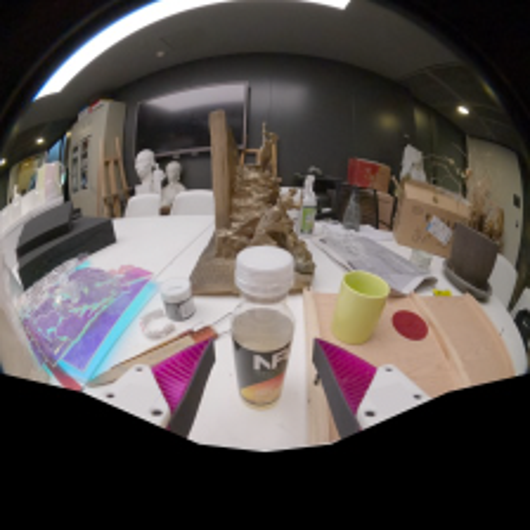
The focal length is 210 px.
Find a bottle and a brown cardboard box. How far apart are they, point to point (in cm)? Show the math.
Bottle: pixel (261, 325), depth: about 13.7 cm
Brown cardboard box: pixel (417, 202), depth: about 65.9 cm
Offset in the image plane: about 70.2 cm
Depth offset = 65.9 - 13.7 = 52.2 cm
Straight-line distance = sqrt(offset in the image plane^2 + depth offset^2) = sqrt(70.2^2 + 52.2^2) = 87.5 cm
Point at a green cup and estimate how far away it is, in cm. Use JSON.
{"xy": [360, 301], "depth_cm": 25.9}
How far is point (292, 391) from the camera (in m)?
0.225
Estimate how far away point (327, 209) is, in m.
1.929
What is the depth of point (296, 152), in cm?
210.5
